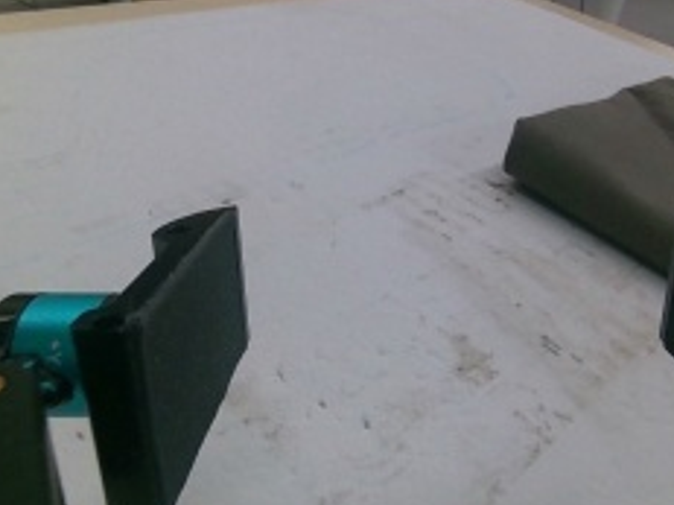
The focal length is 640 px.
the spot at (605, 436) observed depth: 18 cm
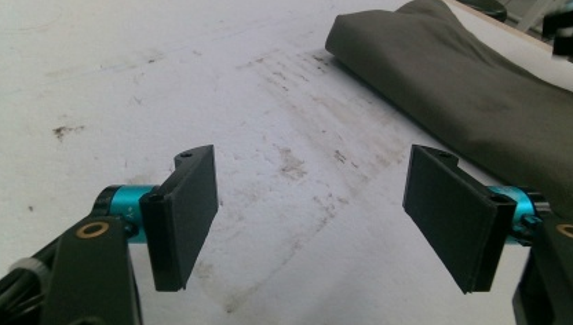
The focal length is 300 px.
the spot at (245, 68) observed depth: 21 cm
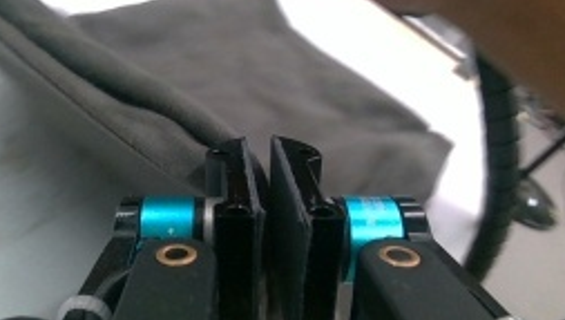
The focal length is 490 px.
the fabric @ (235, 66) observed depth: 33 cm
